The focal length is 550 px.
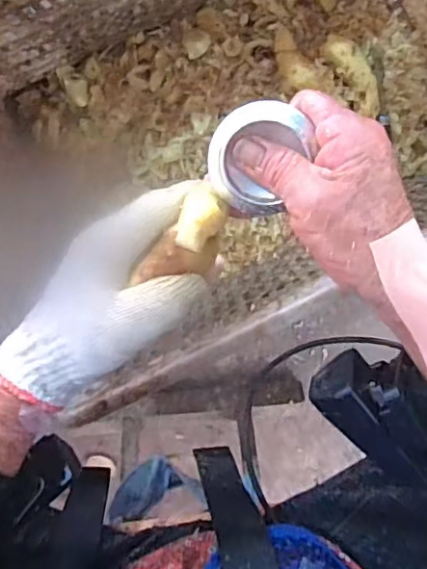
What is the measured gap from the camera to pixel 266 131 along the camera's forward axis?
0.29 meters

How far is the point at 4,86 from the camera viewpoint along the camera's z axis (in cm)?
62.3

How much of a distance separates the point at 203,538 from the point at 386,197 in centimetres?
24.4

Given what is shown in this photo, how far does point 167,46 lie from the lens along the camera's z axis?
0.65m

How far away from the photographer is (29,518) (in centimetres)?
44.0

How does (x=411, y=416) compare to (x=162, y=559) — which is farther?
(x=162, y=559)

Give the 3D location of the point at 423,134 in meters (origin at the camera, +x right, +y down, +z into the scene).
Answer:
(0.272, -0.197, 0.677)

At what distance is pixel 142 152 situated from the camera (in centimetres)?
65.5

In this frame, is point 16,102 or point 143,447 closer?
point 16,102

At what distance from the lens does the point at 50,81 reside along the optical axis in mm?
653

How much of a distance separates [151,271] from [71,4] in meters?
0.31

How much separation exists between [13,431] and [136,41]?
19.28 inches

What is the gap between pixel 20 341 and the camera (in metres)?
0.34

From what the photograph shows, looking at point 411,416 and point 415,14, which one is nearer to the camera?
point 411,416

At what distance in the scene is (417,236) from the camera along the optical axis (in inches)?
10.73

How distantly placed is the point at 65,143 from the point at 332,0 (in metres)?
0.38

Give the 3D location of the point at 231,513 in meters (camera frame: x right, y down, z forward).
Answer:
(0.013, 0.141, 0.405)

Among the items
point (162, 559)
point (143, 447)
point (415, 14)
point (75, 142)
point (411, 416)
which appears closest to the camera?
point (411, 416)

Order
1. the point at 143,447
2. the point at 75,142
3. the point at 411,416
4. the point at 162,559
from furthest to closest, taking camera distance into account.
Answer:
the point at 143,447 > the point at 75,142 > the point at 162,559 > the point at 411,416

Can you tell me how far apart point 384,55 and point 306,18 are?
0.11m

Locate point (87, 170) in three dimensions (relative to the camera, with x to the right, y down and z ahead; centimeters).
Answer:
(-15.7, -14.7, 67.3)

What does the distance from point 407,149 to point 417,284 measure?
0.48 metres

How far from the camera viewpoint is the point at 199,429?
2.584ft
